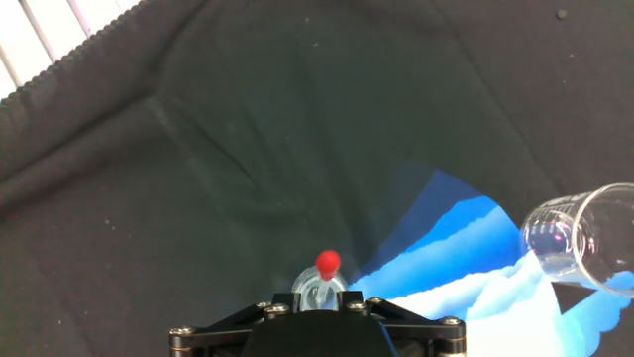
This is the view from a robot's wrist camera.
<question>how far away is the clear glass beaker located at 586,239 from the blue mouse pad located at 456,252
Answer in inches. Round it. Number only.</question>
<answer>5</answer>
